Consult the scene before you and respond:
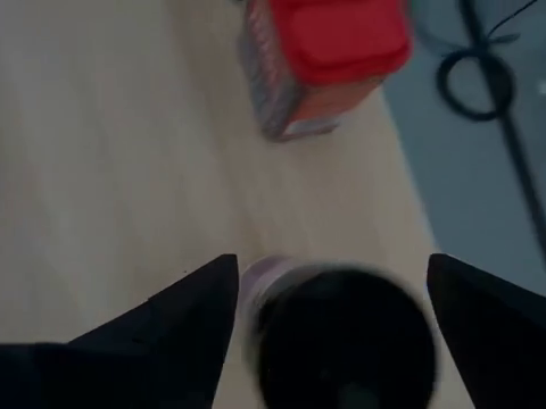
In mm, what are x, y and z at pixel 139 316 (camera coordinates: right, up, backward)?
(-24, -20, -69)

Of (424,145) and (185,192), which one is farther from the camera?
(424,145)

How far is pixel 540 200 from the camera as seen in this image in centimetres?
129.1

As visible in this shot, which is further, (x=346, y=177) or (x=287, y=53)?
(x=346, y=177)

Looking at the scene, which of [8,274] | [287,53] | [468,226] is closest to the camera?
[287,53]

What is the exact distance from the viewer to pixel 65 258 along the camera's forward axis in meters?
0.176

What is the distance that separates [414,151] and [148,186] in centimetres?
118.6

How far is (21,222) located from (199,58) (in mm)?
115

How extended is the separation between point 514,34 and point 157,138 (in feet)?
5.423

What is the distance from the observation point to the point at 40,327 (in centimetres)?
17.2

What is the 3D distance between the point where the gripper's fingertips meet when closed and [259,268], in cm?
8.0

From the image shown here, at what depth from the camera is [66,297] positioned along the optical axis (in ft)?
0.572

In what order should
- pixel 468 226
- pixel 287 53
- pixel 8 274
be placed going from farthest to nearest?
pixel 468 226 → pixel 8 274 → pixel 287 53

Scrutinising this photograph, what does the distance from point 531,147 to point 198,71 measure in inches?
59.46

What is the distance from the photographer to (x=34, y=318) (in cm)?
17.2

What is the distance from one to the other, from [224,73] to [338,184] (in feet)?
0.277

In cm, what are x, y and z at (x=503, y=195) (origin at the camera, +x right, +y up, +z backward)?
(82.5, 3.1, -126.5)

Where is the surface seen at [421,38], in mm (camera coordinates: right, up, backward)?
(531, 595, -1284)

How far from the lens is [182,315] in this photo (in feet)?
0.227

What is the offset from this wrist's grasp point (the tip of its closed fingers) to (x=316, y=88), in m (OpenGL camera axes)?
(-0.003, 0.059, -0.019)

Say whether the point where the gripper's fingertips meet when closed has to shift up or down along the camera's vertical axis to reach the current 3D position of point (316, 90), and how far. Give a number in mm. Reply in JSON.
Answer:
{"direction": "up", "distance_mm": 59}

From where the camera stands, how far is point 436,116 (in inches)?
49.47

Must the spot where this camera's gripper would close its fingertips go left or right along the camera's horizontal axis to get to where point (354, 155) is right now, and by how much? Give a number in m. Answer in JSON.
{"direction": "right", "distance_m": 0.027}

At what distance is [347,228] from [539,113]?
1.543 metres

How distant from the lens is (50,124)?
0.594ft

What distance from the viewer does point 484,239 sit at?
1.232m

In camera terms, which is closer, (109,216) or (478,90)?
(109,216)
